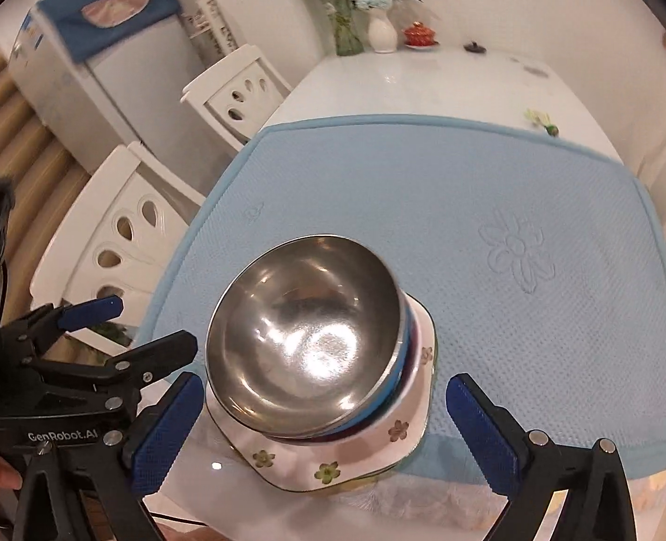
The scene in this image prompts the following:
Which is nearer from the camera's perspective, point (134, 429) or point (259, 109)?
point (134, 429)

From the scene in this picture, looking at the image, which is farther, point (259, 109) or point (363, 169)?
point (259, 109)

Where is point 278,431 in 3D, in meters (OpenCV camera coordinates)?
(-0.025, 0.075, 0.118)

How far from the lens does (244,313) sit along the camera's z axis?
169mm

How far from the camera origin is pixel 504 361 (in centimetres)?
22.3

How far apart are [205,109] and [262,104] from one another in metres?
0.207

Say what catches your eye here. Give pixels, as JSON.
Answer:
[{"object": "steel bowl", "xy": [305, 331]}, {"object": "fridge", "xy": [99, 69]}]

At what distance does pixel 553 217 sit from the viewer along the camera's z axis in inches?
11.24

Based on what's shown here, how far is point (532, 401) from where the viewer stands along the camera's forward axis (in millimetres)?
195

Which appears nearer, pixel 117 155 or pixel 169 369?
pixel 169 369

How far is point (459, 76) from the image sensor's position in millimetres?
548

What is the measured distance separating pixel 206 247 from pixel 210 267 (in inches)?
1.62

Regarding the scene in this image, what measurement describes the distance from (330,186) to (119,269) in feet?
1.258

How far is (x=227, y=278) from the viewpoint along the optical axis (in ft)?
1.165

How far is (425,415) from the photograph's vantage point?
17.0cm

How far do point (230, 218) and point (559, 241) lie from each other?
1.488ft

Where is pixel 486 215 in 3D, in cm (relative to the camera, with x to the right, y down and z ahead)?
(18.7, -6.9, 31.1)

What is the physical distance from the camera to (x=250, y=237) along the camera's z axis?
0.382 metres
